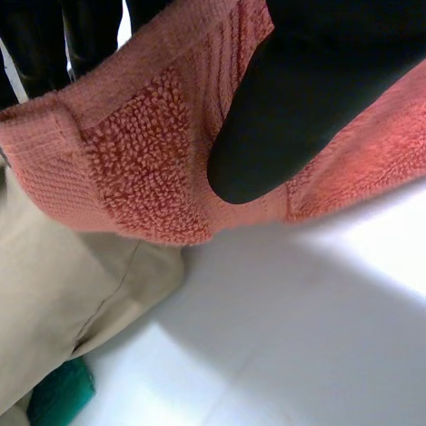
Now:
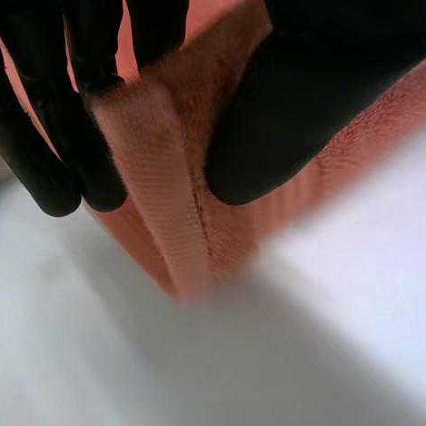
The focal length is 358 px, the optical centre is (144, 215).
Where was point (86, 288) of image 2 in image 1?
out of view
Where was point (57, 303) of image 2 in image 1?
out of view
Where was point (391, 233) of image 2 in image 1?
out of view
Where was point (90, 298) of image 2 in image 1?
out of view
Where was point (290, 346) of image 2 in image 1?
out of view
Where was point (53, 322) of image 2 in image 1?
out of view
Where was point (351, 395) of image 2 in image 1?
out of view
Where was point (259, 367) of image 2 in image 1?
out of view
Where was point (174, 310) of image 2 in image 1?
out of view
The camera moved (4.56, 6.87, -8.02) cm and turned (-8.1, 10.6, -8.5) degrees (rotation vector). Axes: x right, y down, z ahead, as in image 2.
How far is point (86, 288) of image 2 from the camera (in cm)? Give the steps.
Match in image 1: out of view, so can't triangulate
Depth by eye ~ 22.6 cm
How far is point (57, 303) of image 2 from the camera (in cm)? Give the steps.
Match in image 1: out of view, so can't triangulate
Depth by eye ~ 22.8 cm
